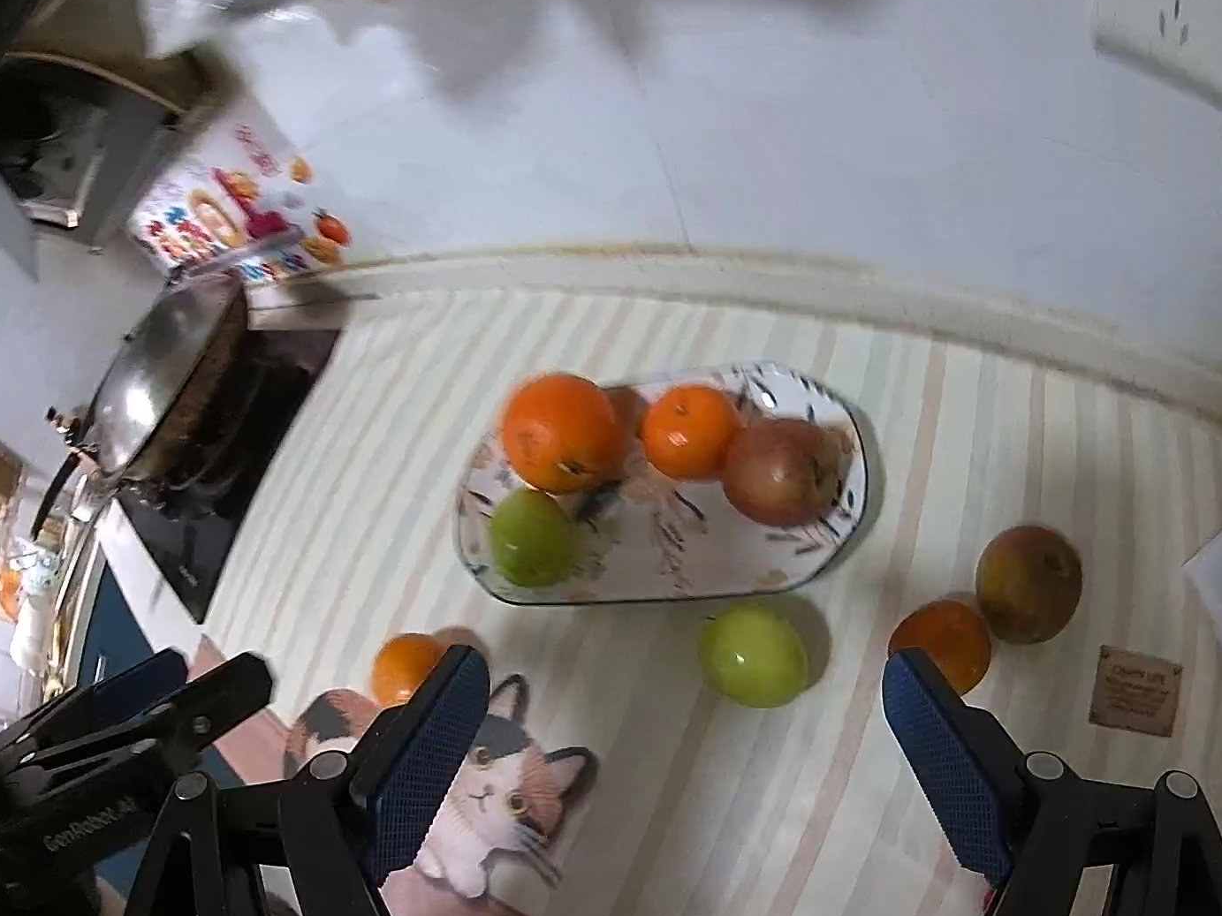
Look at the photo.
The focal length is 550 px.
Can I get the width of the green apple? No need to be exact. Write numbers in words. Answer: sixty-one millimetres
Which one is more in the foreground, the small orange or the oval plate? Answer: the small orange
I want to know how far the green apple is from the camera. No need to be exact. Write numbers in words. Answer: two hundred sixty-six millimetres
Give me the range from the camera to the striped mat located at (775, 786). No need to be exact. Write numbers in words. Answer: two hundred seventy-three millimetres
